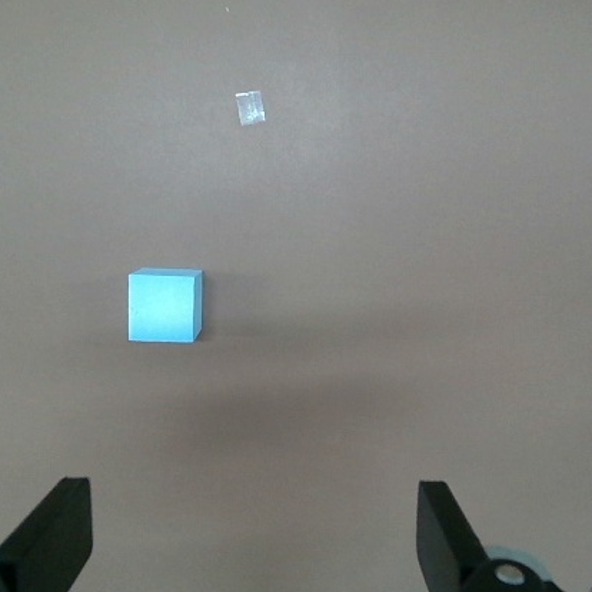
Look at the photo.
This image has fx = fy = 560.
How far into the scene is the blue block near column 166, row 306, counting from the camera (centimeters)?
~49.6 cm
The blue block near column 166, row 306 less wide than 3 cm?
no
